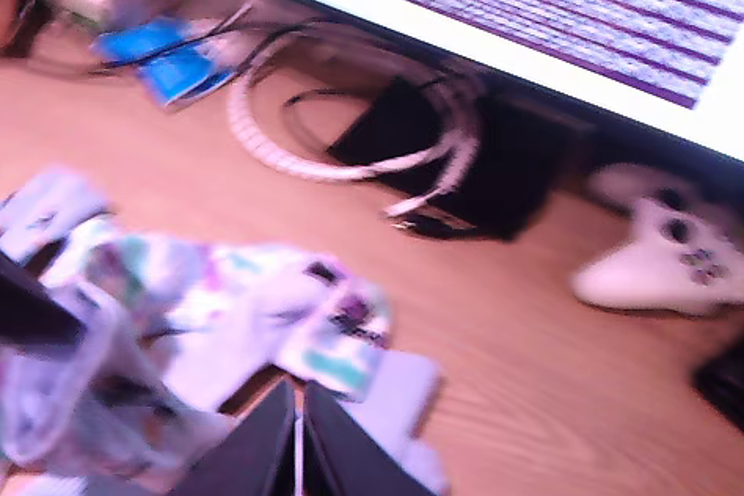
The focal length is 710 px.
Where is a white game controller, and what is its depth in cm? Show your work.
Position in the image: (678, 264)
Edges: (673, 310), (681, 211)
Size in the image = √((681 - 673)² + (310 - 211)²) = 99 px
Physical size ≈ 7.7 cm
Depth = focal length × physical size / size in the image = 710 × 7.7 / 99 = 55.2 cm
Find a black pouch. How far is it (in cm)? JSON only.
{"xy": [504, 187], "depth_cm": 61.1}
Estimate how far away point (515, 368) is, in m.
0.500
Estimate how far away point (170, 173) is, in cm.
61.3
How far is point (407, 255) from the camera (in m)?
0.567
